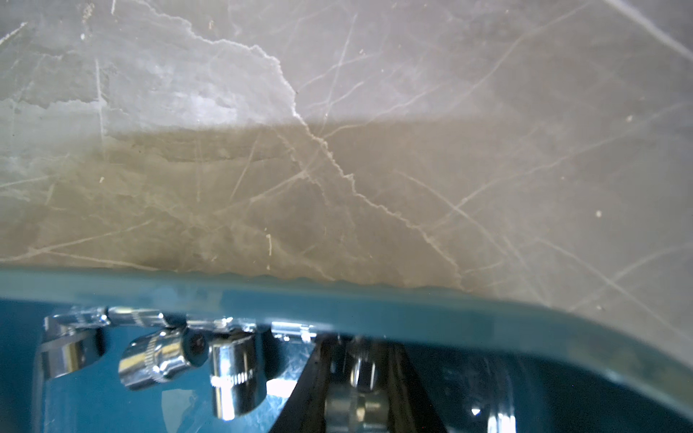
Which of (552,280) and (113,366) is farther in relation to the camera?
(113,366)

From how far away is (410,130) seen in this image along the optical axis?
0.333 ft

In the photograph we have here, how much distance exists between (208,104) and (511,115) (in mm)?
133

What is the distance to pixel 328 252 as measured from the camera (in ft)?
0.348

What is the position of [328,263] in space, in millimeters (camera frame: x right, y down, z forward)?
(-9, 19, 106)

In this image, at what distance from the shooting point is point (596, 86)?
3.61 inches

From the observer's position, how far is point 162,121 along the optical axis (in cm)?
12.0

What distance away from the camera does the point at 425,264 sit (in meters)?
0.100

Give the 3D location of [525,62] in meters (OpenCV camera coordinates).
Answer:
(0.069, -0.057, 0.095)

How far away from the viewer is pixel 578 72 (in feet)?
0.304

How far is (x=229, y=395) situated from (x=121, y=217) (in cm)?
9.9

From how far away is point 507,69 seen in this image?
3.80 inches

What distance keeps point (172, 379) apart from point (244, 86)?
12.4 cm

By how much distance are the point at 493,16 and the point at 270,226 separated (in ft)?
0.404

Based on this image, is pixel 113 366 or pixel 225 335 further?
pixel 113 366

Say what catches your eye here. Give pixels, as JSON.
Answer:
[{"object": "box wall", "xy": [338, 304]}]

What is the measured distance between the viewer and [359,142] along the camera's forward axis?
0.105m

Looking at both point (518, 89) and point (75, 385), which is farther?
point (75, 385)
